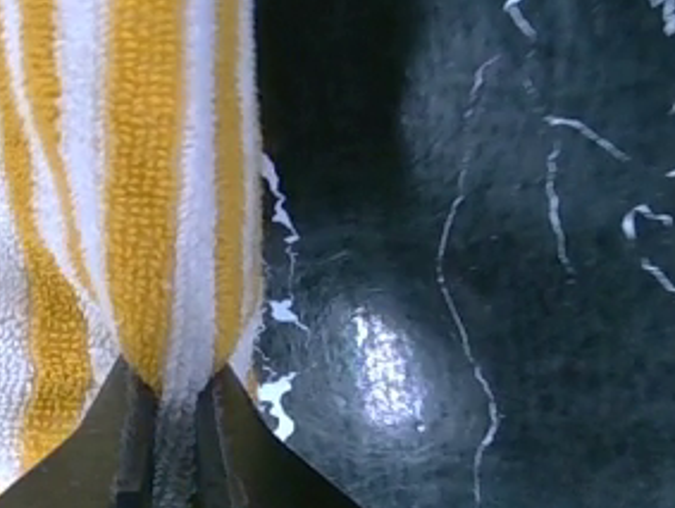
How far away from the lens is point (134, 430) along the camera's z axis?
0.361 feet

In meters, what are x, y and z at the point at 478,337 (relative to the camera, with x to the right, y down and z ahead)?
(0.028, 0.017, 0.199)

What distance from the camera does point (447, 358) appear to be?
0.201 m

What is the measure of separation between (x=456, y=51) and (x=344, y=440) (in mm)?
85

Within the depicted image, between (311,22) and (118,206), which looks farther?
(311,22)

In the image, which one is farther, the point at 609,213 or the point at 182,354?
the point at 609,213

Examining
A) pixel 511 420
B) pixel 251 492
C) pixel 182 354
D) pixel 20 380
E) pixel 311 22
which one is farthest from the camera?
pixel 511 420

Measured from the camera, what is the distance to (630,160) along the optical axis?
188 mm

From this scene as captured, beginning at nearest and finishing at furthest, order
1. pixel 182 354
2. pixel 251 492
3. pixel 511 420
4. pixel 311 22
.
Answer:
pixel 251 492 < pixel 182 354 < pixel 311 22 < pixel 511 420

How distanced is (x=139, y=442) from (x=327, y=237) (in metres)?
0.087

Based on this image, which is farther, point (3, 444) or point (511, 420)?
point (511, 420)

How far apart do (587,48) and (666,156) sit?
2.6 centimetres

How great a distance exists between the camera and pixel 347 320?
0.646 feet

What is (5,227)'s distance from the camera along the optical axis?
152 millimetres

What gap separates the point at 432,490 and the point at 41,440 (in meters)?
0.093

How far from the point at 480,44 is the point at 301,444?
92 mm

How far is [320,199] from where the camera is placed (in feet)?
0.615

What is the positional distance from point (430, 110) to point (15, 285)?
84 mm

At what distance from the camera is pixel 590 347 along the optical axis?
0.201 meters

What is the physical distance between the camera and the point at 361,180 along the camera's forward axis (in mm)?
186

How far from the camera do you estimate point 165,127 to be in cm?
12.9

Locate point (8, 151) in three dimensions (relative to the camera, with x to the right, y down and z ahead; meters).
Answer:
(-0.054, -0.017, 0.149)

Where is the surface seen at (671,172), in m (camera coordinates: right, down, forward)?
(0.062, -0.015, 0.189)
